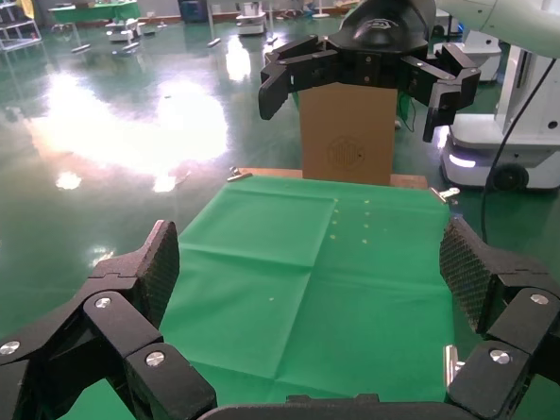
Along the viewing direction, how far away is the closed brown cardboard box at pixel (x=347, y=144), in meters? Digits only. 1.51
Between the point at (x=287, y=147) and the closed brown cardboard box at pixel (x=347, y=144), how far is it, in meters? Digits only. 1.31
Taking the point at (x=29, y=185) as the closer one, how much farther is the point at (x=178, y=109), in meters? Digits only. 0.93
